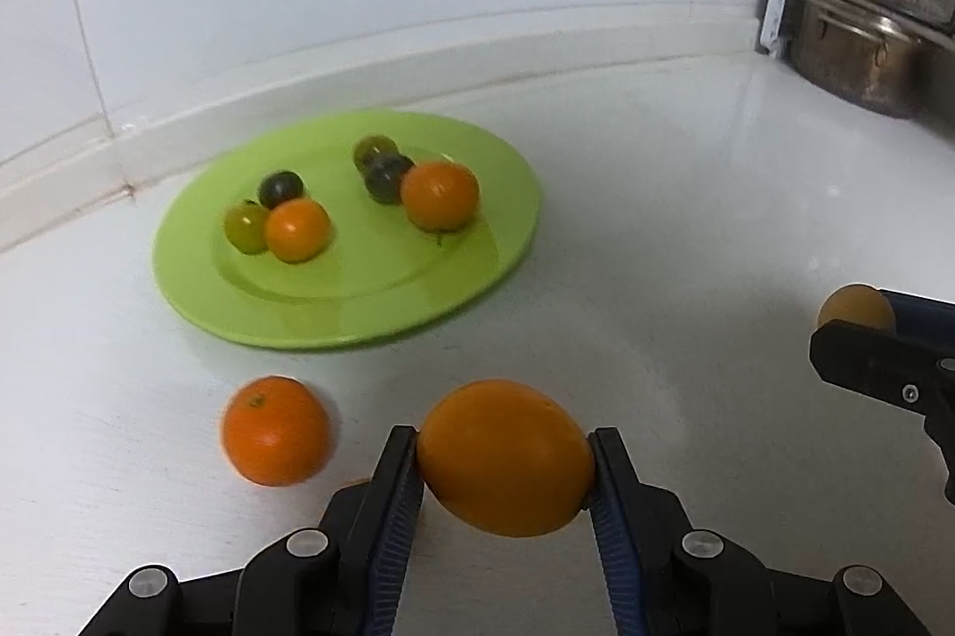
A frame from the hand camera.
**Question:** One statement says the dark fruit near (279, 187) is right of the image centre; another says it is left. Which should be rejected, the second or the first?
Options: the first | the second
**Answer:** the first

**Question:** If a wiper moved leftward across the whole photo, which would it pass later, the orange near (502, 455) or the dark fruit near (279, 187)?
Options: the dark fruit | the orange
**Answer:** the dark fruit

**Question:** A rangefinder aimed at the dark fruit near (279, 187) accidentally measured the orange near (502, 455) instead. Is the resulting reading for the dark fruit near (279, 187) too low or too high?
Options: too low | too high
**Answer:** too low

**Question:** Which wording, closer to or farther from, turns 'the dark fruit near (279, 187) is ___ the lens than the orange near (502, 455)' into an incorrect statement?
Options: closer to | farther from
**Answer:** closer to

